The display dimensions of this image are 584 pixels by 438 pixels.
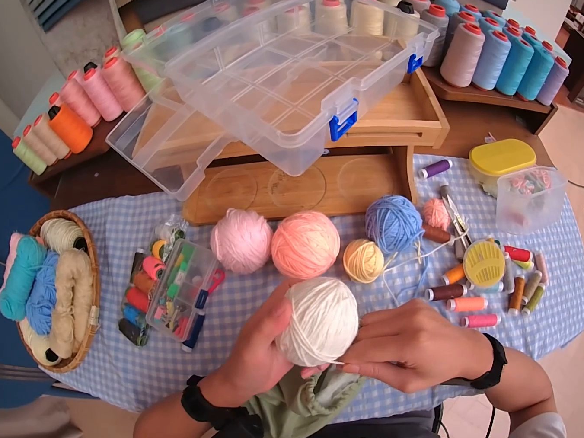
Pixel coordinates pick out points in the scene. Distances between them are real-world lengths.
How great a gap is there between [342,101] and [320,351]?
0.580 feet

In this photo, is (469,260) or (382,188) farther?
(382,188)

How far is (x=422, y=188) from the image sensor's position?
358mm

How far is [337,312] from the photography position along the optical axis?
7.28 inches

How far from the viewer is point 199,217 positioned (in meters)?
0.371

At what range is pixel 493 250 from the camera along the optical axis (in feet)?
0.907

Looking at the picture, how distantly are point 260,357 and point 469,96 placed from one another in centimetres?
45.9

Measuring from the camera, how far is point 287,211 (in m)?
0.358

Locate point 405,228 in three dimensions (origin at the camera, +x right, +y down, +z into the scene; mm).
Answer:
(129, 10, 281)

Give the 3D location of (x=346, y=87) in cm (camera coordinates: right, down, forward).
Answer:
(3.5, -8.7, 15.7)

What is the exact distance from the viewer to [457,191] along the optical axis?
35.5cm

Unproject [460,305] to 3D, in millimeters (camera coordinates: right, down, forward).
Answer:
(215, 110, 276)

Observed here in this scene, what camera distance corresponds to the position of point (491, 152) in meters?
0.330

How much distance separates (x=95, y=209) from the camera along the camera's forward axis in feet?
1.376

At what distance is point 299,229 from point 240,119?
0.426 feet

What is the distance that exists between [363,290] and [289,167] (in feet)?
0.678

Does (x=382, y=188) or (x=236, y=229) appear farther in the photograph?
(x=382, y=188)

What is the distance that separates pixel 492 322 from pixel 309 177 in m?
0.331

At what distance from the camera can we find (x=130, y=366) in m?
0.306

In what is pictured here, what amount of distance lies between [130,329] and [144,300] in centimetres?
5.3
